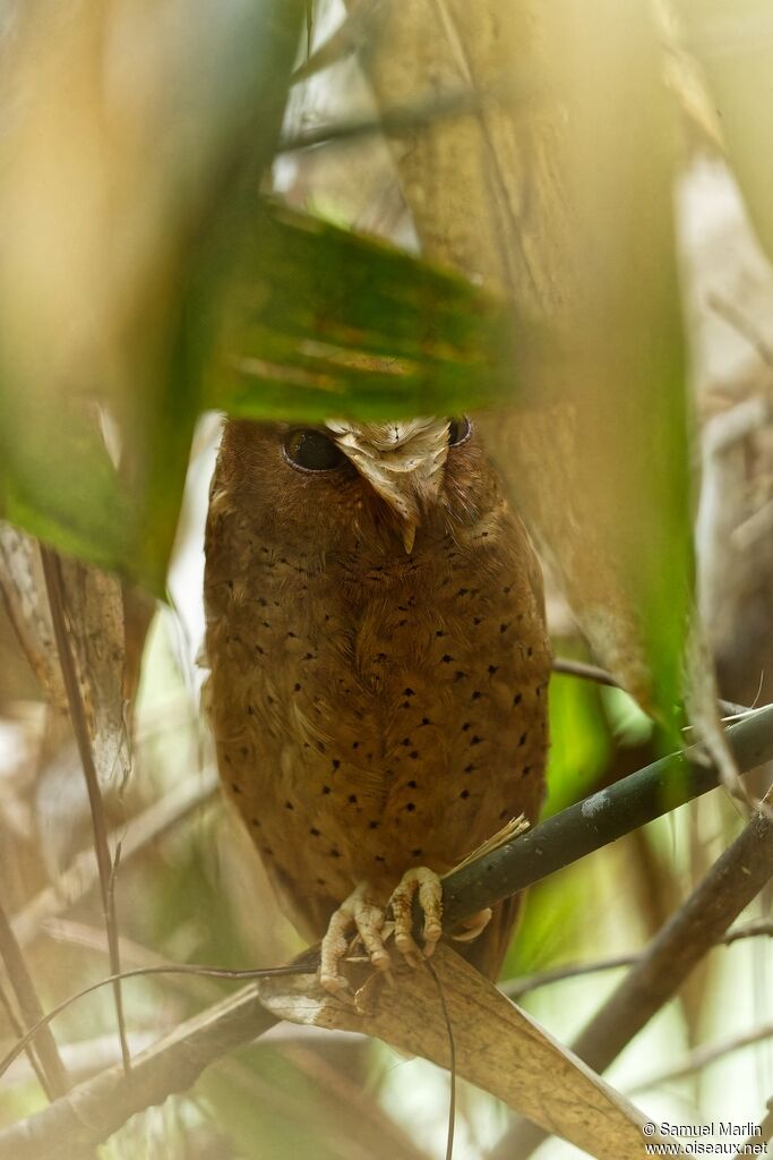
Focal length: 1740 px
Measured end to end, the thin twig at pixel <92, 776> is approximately 13.5 cm.
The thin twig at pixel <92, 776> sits 45.4 cm from the camera.
